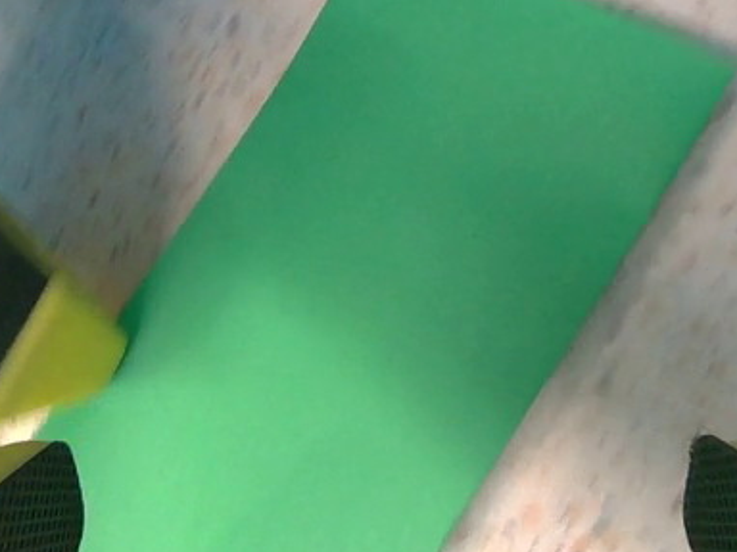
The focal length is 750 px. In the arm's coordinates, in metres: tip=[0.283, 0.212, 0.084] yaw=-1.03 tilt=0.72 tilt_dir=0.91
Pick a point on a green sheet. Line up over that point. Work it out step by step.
Green sheet: pixel (409, 290)
Going straight down, the gripper lands at: (487, 424)
Gap right in the image ≈ -0.017 m
Gap up in the image ≈ 0.030 m
Image right, in the arm's axes = (cos(yaw), sin(yaw)) = (cos(-1.03), sin(-1.03)) = (0.515, -0.857)
Image up, in the arm's axes = (-sin(yaw), cos(yaw)) = (0.857, 0.515)
Move = gap right · image right + gap up · image up = -0.017 · (0.515, -0.857) + 0.030 · (0.857, 0.515) = (0.017, 0.030) m
Target = tip + move = (0.283, 0.212) + (0.017, 0.030) = (0.300, 0.242) m
Distance to move = √(0.017² + 0.030²) = 0.034 m
Already lined up (within 0.02 m)? 0.034 ≥ 0.02, so no
